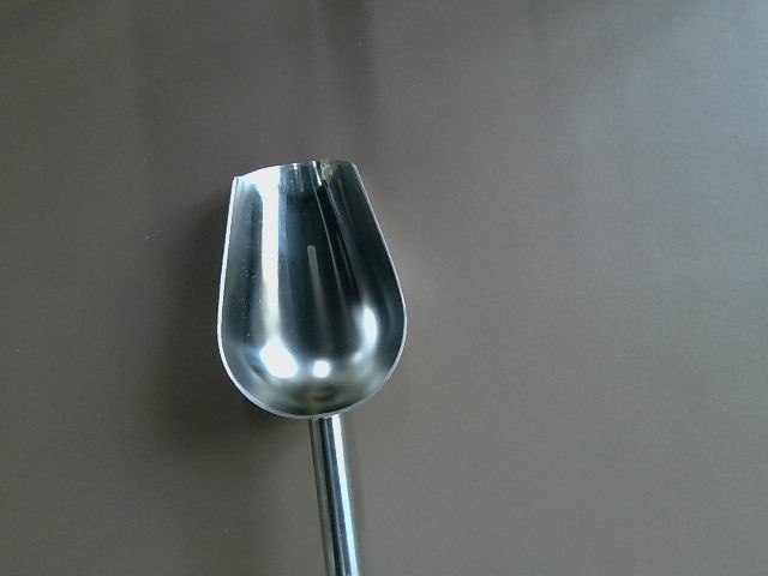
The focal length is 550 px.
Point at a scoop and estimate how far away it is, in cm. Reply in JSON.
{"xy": [313, 309], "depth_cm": 30.1}
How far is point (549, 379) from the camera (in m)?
0.322
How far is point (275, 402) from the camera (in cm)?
27.6
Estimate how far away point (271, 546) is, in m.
0.314
